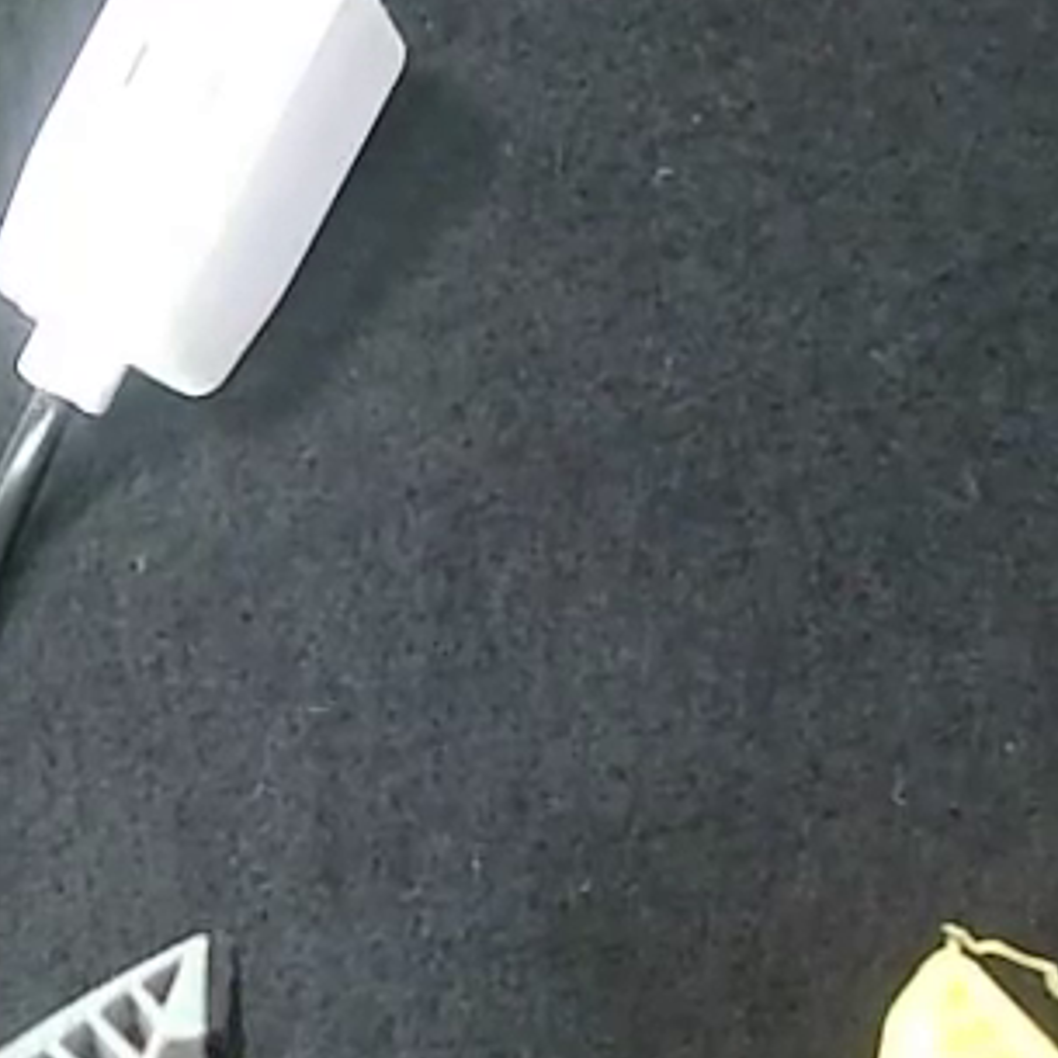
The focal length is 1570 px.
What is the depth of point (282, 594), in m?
0.18
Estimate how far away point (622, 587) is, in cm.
16.8
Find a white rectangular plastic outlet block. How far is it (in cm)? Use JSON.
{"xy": [234, 78], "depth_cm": 17.7}
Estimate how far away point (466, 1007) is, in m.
0.16
